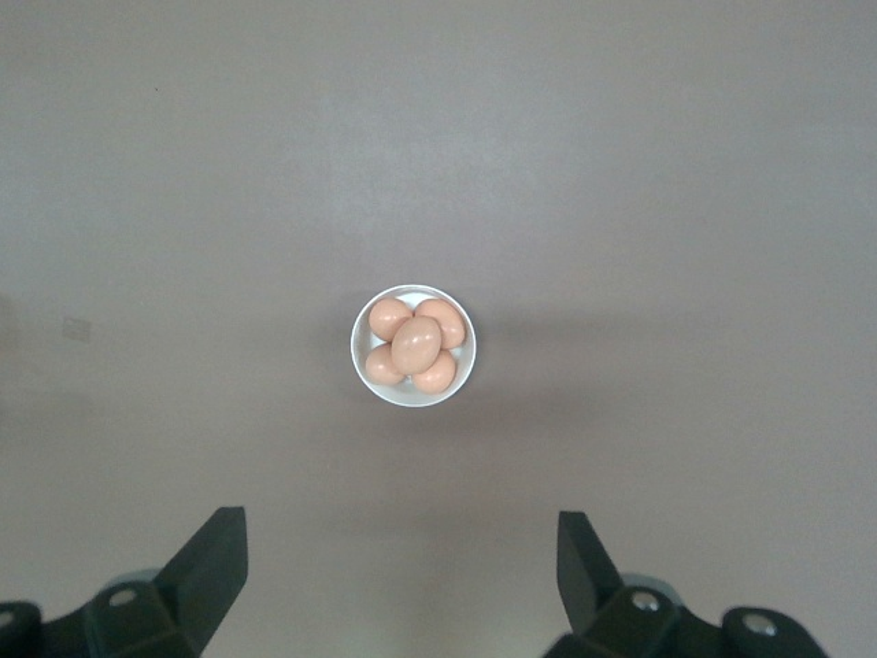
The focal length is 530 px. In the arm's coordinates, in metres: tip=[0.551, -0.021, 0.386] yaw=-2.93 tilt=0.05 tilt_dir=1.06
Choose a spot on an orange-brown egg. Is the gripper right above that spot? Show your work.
Orange-brown egg: pixel (433, 380)
Going straight down, the gripper lands at: (437, 341)
Gap right in the image ≈ -0.004 m
Gap up in the image ≈ -0.039 m
Image right, in the arm's axes = (cos(yaw), sin(yaw)) = (cos(-2.93), sin(-2.93)) = (-0.978, -0.210)
Image up, in the arm's axes = (-sin(yaw), cos(yaw)) = (0.210, -0.978)
Move = gap right × image right + gap up × image up = -0.004 × (-0.978, -0.210) + (-0.039) × (0.210, -0.978) = (-0.004, 0.039) m
New position = tip + move = (0.551, -0.021) + (-0.004, 0.039) = (0.547, 0.018) m
Length of the move = √((-0.004)² + 0.039²) = 0.039 m
Lined up (within 0.02 m)? 0.039 ≥ 0.02, so no
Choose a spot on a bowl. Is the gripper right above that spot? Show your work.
Bowl: pixel (403, 394)
Going straight down, the gripper lands at: (437, 341)
Gap right in the image ≈ -0.036 m
Gap up in the image ≈ -0.056 m
Image right, in the arm's axes = (cos(yaw), sin(yaw)) = (cos(-2.93), sin(-2.93)) = (-0.978, -0.210)
Image up, in the arm's axes = (-sin(yaw), cos(yaw)) = (0.210, -0.978)
Move = gap right × image right + gap up × image up = -0.036 × (-0.978, -0.210) + (-0.056) × (0.210, -0.978) = (0.023, 0.062) m
New position = tip + move = (0.551, -0.021) + (0.023, 0.062) = (0.574, 0.041) m
Length of the move = √(0.023² + 0.062²) = 0.066 m
Lined up (within 0.02 m)? 0.066 ≥ 0.02, so no
